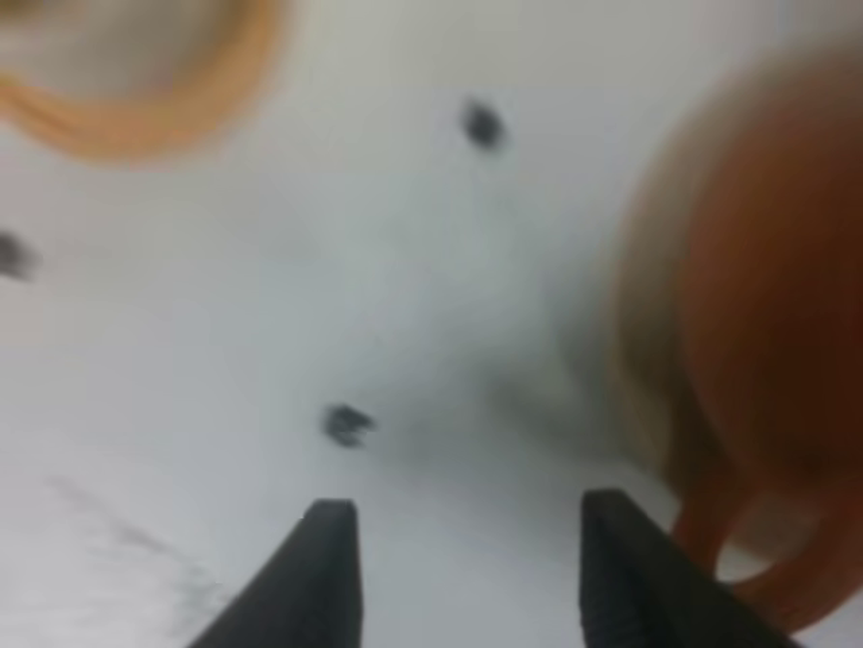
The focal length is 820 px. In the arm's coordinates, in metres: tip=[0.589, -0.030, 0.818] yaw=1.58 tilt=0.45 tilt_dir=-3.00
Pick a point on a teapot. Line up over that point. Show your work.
Teapot: pixel (769, 311)
Where the gripper would land: (452, 475)
Error right in the image ~ 0.065 m
Error up in the image ~ 0.036 m
Image right, in the arm's axes = (cos(yaw), sin(yaw)) = (cos(1.58), sin(1.58)) = (-0.009, 1.000)
Image up, in the arm's axes = (-sin(yaw), cos(yaw)) = (-1.000, -0.009)
Move = error right * image right + error up * image up = 0.065 * (-0.009, 1.000) + 0.036 * (-1.000, -0.009) = (-0.037, 0.065) m
Goal = tip + move = (0.589, -0.030) + (-0.037, 0.065) = (0.552, 0.035) m
Length of the move = sqrt((-0.037)**2 + 0.065**2) = 0.075 m
Lined up before moving (within 0.02 m)? 0.075 >= 0.02, so no
